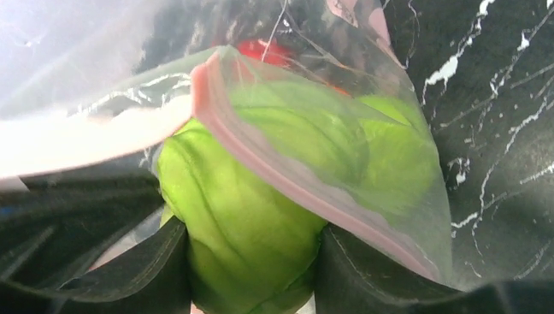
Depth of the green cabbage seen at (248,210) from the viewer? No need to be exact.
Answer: 11 centimetres
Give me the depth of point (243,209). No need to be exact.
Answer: 11 centimetres
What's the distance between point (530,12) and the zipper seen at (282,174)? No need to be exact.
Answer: 27 centimetres
